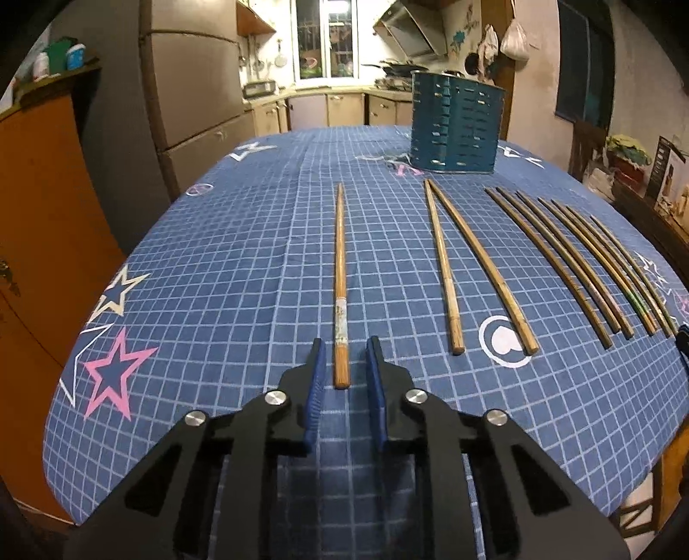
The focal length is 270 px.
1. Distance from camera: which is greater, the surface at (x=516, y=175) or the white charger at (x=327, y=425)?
I don't see a white charger.
2. Is the surface at (x=457, y=380) located more distant from the camera compared to the single wooden chopstick at (x=340, y=280)?
No.
3. If I'm looking through this camera, how far away is the surface at (x=249, y=333) (cm)?
The range from the camera to the surface at (x=249, y=333) is 14.0 cm.
